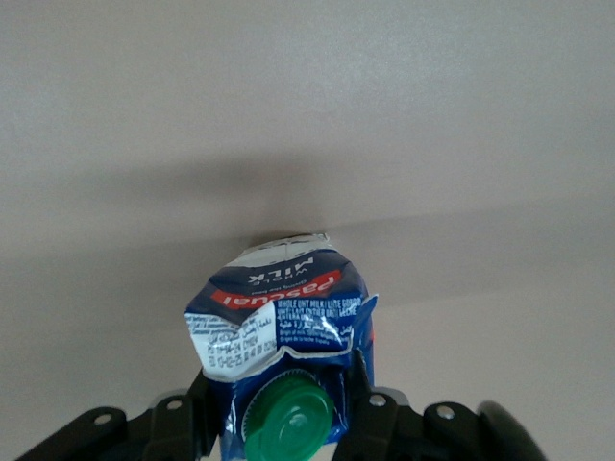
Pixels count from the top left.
the spot at pixel (x=127, y=347) z distance from camera	33.6 cm
carton in view	Yep
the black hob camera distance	Not found
green cap (x, y)	(x=291, y=419)
